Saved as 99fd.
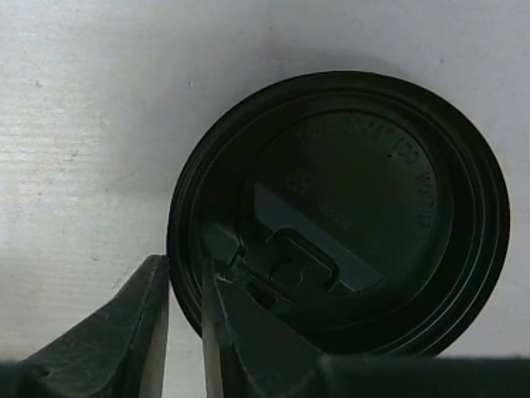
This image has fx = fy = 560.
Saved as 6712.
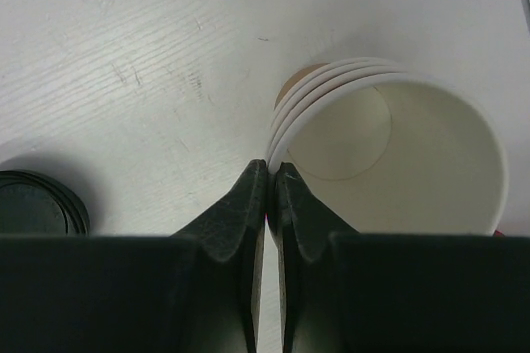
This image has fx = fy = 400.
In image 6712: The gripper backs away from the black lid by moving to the right.
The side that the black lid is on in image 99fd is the right.
